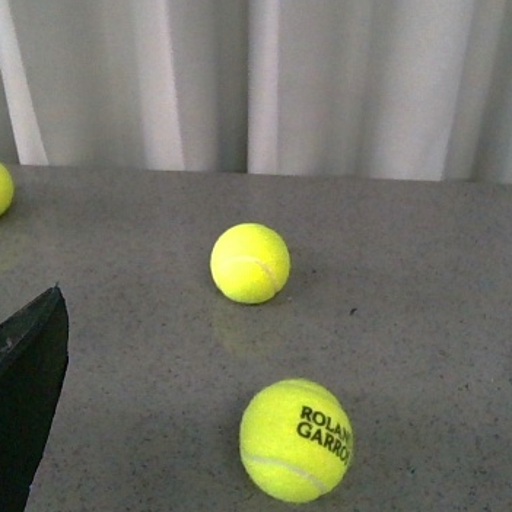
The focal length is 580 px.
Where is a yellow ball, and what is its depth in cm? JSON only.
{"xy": [296, 432], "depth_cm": 31.6}
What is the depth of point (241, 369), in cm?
43.5
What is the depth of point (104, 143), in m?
0.727
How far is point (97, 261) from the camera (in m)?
0.549
